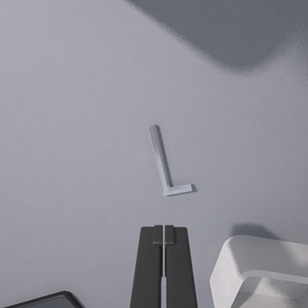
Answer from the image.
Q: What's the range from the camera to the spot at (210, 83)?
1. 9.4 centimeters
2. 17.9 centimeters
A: 2
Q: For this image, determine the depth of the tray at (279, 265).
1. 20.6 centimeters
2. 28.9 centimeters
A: 1
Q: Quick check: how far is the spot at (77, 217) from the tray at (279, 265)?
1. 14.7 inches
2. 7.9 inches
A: 2
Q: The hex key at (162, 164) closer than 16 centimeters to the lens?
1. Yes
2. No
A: 2
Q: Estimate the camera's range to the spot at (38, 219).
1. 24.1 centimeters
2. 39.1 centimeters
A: 1
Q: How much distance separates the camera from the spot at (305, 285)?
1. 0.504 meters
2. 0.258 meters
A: 2
